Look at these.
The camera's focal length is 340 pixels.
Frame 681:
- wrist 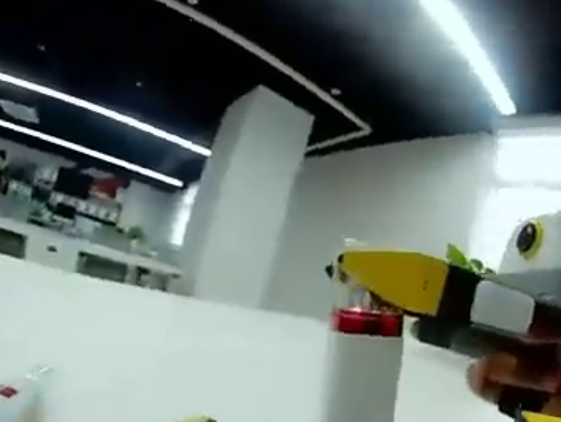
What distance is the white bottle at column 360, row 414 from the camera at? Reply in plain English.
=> It's roughly 0.5 feet from the lens.
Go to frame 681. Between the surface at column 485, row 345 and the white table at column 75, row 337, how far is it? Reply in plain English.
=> approx 1.5 feet
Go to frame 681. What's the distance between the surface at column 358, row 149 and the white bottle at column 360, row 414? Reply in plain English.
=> roughly 13.1 feet
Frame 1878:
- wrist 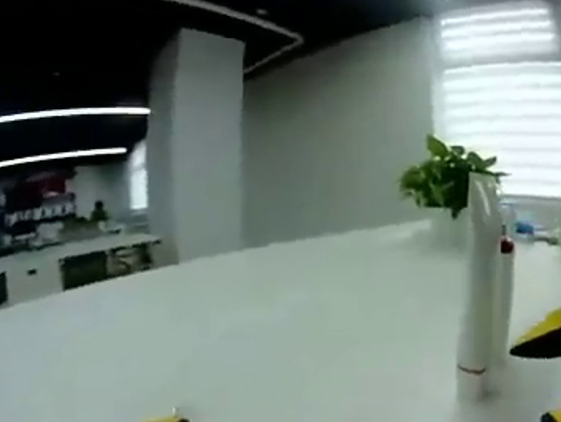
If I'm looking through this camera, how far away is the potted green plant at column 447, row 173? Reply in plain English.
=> I'd say 3.5 feet.
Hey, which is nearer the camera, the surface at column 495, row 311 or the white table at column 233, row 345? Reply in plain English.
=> The surface at column 495, row 311 is nearer the lens.
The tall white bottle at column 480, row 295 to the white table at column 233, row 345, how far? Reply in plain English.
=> My estimate is 1.0 feet.
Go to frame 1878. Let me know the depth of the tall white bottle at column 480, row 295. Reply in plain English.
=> Around 0.7 feet.
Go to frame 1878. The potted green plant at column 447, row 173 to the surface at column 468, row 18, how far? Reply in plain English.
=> Close to 7.3 feet.
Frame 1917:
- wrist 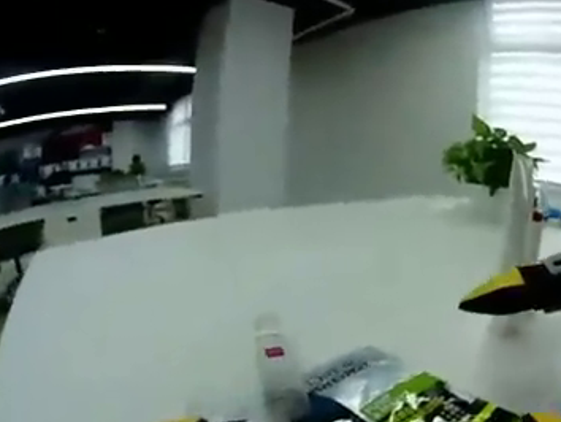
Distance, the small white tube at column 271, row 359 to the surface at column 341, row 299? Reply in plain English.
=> Just about 0.7 feet.
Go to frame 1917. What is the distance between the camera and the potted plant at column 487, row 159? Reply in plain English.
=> Approximately 3.4 feet.
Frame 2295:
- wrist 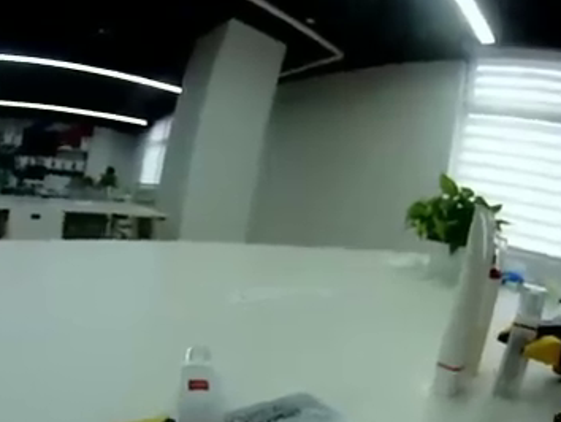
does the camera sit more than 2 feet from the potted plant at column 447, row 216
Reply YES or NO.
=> YES
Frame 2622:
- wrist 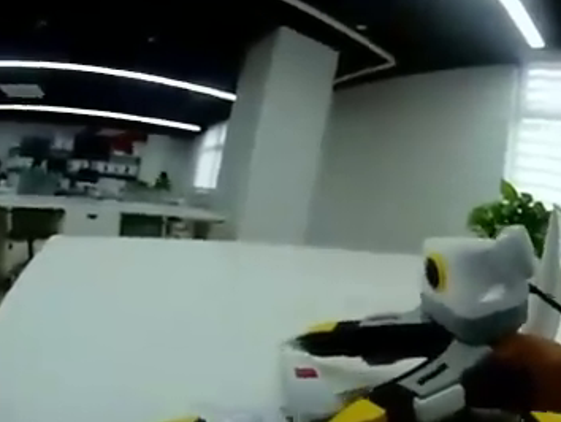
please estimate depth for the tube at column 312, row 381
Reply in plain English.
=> Looks like 0.7 feet.
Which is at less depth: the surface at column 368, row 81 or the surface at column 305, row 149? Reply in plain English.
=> It's the surface at column 305, row 149.
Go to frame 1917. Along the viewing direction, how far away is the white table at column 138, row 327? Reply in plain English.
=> Close to 1.1 feet.
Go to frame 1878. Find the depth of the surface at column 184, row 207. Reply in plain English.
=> 9.8 feet or so.
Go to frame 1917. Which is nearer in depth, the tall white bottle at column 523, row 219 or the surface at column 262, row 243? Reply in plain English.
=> Going with the tall white bottle at column 523, row 219.
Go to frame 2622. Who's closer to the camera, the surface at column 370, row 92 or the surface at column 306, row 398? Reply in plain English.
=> The surface at column 306, row 398, it seems.
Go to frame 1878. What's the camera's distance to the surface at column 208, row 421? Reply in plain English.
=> 0.8 feet from the camera.
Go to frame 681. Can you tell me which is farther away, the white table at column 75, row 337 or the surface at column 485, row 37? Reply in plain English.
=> The surface at column 485, row 37, by depth.
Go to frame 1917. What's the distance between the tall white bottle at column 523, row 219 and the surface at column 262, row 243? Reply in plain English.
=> 1.8 feet or so.
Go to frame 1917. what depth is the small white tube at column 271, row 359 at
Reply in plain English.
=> Its depth is about 0.8 feet.
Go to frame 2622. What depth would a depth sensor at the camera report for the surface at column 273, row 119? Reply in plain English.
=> 9.9 feet or so.
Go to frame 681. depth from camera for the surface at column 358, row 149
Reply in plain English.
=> Roughly 13.0 feet from the viewpoint.
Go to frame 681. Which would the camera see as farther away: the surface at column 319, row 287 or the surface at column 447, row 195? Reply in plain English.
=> The surface at column 319, row 287, I'd say.
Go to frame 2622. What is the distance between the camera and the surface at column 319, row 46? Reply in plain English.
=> Approximately 10.3 feet.
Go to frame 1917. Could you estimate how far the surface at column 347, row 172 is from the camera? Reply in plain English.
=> Roughly 12.0 feet from the viewpoint.
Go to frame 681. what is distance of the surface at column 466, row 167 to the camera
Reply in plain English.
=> Somewhere near 8.8 feet.
